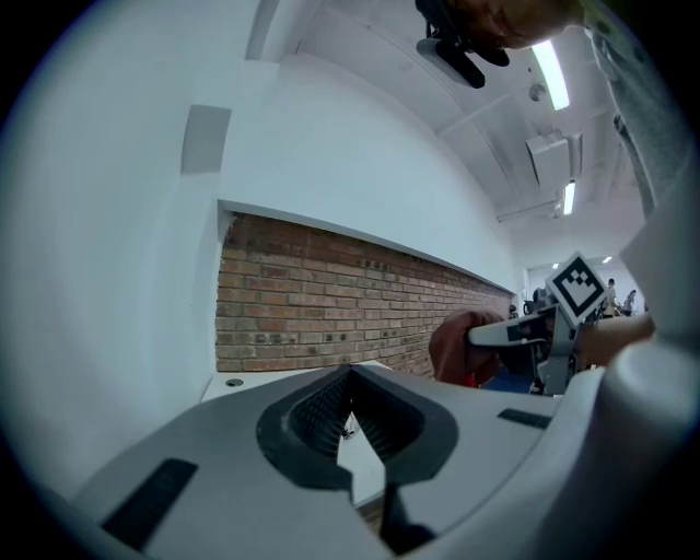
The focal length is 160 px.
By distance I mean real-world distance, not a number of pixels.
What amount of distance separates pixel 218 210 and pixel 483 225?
9.267 feet

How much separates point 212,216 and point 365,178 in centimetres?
76.3

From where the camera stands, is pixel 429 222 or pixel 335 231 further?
pixel 429 222

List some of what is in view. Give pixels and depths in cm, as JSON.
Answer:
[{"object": "brick wall", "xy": [327, 294], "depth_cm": 82.1}]

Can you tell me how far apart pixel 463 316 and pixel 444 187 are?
1661mm

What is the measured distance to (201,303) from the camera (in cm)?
44.8

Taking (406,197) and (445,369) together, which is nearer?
(445,369)

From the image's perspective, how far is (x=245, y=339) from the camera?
0.608 m

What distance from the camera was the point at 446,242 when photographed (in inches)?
47.83

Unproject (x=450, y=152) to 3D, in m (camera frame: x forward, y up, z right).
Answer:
(1.696, 1.740, 1.332)

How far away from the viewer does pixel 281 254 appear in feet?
2.382

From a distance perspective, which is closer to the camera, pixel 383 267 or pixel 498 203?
pixel 383 267

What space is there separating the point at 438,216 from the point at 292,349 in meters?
1.369

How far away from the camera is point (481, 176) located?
6.854 feet

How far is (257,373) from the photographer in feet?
1.970

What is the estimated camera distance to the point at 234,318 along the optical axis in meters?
0.596

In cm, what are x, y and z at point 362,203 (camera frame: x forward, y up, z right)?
(80.4, 40.0, 5.9)

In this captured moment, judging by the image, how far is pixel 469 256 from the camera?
1.461 m
